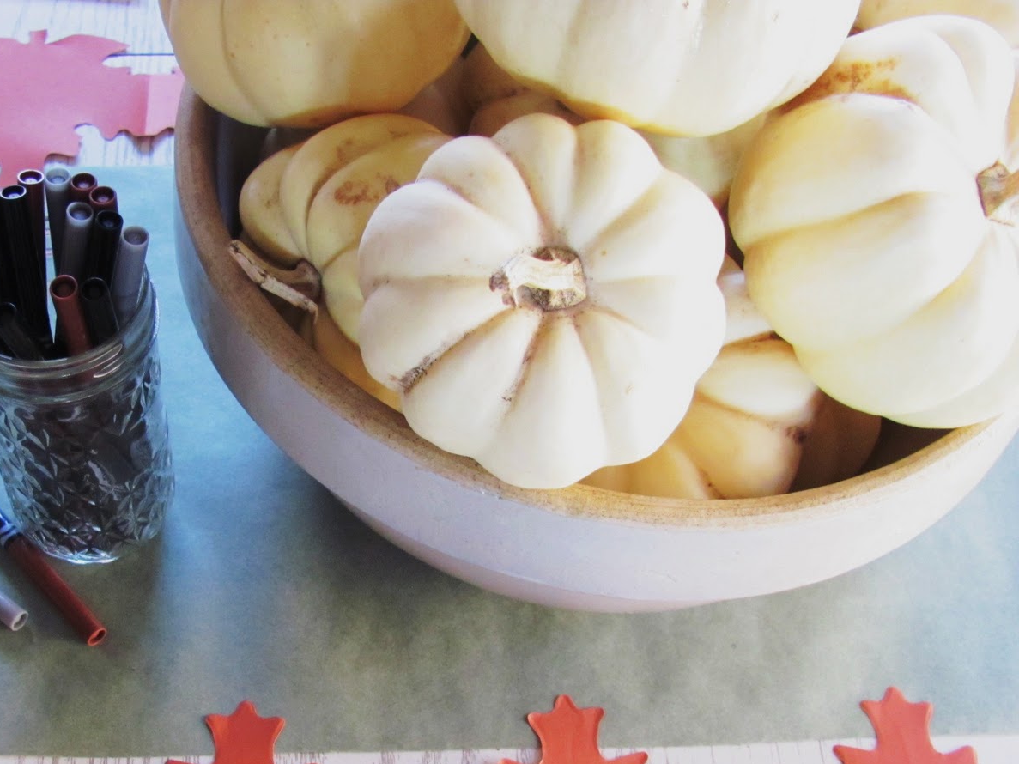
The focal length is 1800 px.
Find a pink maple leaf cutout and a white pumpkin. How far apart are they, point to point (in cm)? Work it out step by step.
Pink maple leaf cutout: at (34, 100), depth ≈ 76.4 cm
White pumpkin: at (544, 299), depth ≈ 47.6 cm
Difference across the image ≈ 21.7 cm
Depth difference = 76.4 - 47.6 = 28.8 cm
Distance = √(difference across the image² + depth difference²) = √(21.7² + 28.8²) = 36.1 cm
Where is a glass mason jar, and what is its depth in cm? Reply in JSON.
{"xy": [80, 439], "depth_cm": 59.3}
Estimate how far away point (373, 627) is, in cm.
61.9
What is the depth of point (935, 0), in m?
0.544
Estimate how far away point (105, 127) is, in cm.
75.6
